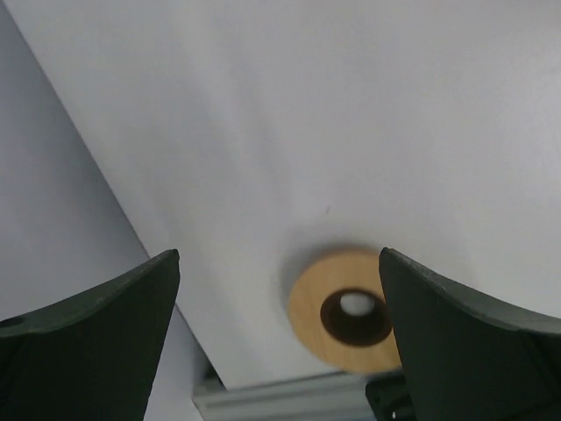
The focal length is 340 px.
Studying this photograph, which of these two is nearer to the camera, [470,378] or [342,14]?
[470,378]

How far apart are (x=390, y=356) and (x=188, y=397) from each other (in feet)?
0.802

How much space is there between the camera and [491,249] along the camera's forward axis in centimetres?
26.6

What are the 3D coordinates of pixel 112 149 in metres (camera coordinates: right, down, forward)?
(-0.161, -0.060, 0.321)

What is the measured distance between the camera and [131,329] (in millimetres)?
100

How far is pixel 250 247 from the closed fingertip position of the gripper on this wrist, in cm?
17.5

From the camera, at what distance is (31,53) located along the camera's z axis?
309 mm

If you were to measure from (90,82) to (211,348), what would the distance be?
11.54 inches

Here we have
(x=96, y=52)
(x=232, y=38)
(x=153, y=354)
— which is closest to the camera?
(x=153, y=354)

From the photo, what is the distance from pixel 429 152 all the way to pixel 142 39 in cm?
24.4

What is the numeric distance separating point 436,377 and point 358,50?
0.218 m

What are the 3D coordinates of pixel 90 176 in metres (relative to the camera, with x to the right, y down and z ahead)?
(-0.194, -0.037, 0.342)

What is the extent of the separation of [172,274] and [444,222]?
0.216 m

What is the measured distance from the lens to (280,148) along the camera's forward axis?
280 millimetres

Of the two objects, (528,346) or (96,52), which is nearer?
(528,346)

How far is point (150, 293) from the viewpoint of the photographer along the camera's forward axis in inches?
4.51

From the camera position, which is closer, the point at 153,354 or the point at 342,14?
the point at 153,354

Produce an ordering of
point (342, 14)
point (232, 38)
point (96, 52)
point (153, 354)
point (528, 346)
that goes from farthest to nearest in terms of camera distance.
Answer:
point (96, 52), point (232, 38), point (342, 14), point (153, 354), point (528, 346)

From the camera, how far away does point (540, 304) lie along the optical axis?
27.2 cm

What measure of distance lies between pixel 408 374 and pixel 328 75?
0.208 m

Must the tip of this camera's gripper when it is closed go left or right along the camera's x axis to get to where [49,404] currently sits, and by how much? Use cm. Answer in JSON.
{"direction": "left", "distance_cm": 4.5}

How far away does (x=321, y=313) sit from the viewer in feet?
1.003

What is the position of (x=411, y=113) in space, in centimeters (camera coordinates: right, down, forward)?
(9.3, -7.2, 24.7)

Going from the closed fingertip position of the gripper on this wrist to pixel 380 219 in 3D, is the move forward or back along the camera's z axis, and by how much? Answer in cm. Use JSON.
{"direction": "forward", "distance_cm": 13.1}

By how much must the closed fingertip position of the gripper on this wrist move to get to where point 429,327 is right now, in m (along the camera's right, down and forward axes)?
(0.044, 0.015, -0.051)

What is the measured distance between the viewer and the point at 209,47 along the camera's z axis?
0.873ft

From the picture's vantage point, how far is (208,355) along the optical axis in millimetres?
386
